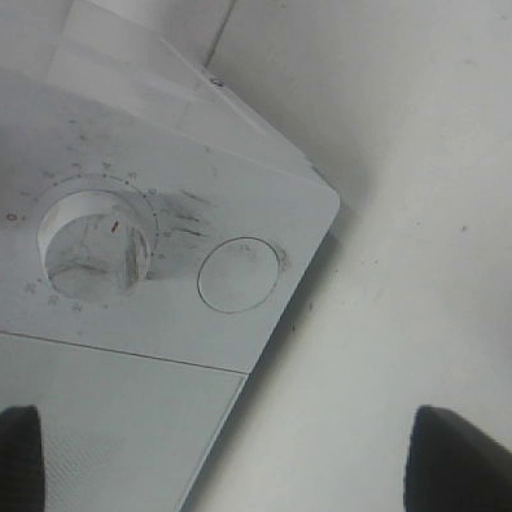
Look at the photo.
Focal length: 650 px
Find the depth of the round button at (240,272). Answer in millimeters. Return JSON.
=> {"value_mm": 265}
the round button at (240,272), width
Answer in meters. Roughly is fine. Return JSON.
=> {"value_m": 0.03}
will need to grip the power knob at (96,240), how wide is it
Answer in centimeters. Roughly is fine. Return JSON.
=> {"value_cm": 4}
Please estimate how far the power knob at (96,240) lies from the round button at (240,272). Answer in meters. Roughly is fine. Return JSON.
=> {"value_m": 0.07}
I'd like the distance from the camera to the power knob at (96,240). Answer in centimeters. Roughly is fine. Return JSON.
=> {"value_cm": 22}
